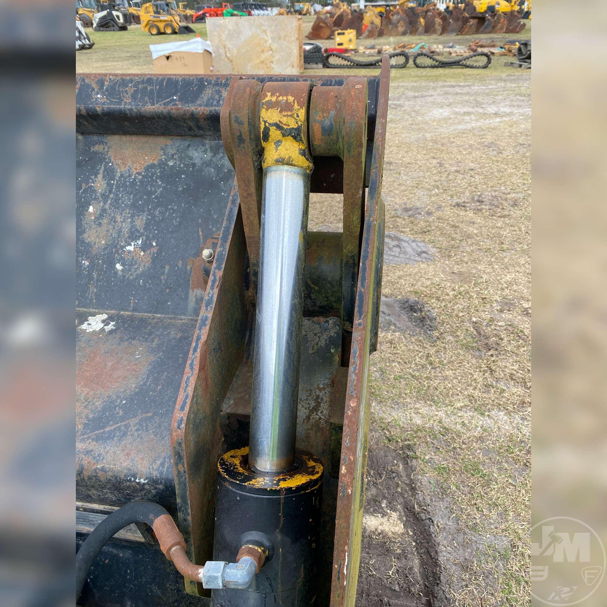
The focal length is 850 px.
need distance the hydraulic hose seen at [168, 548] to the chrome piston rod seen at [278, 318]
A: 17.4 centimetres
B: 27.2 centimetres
B
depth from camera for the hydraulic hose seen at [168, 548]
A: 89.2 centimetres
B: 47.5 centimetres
A
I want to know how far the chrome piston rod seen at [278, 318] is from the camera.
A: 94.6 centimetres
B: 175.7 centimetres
A
